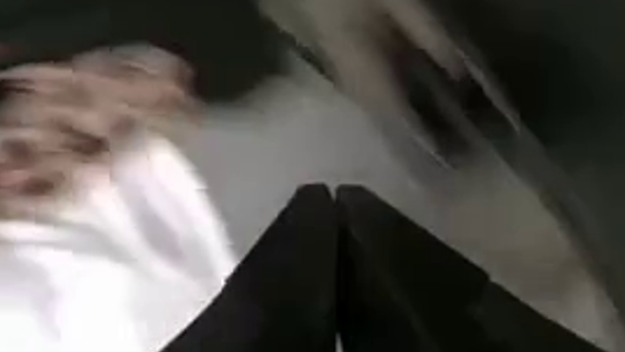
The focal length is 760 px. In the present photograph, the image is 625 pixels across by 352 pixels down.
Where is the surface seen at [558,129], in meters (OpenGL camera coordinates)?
(0.093, 0.018, -0.292)

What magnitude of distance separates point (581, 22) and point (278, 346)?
0.231 meters

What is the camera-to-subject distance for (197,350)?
0.205 ft

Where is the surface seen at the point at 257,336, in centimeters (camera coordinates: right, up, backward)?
(-0.5, -1.3, -6.5)

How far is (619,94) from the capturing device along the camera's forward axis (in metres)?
0.261

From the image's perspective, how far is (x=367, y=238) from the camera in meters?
0.086

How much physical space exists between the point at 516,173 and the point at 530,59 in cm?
5.4

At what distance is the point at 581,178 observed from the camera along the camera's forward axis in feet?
0.951

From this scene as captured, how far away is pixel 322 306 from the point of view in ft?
0.231

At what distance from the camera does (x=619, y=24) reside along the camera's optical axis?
0.822 ft

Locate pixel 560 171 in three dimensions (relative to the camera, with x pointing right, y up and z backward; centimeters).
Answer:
(9.5, 0.3, -29.9)

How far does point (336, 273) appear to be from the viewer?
80 mm

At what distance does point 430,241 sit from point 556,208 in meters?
0.236

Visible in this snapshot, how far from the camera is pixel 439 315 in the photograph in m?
0.070

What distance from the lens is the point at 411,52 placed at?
0.343 m

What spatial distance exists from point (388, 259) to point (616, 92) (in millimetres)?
207
